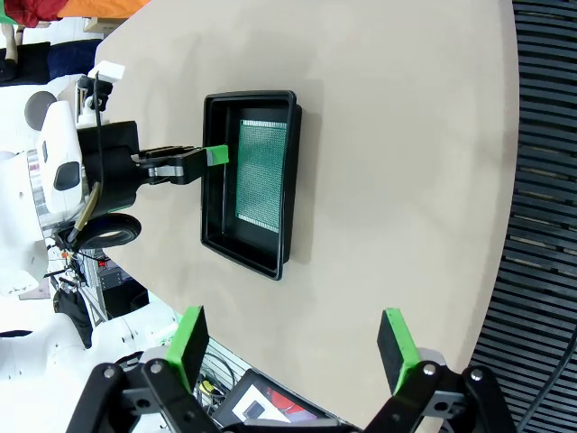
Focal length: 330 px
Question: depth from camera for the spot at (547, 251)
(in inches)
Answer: 6.6

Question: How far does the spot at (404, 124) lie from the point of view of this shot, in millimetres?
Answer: 243

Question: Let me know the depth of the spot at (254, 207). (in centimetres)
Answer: 37.4

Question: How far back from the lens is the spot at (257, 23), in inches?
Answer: 12.6

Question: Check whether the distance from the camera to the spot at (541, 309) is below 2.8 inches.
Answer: Nope.

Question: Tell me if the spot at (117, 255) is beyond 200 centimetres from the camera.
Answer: Nope.

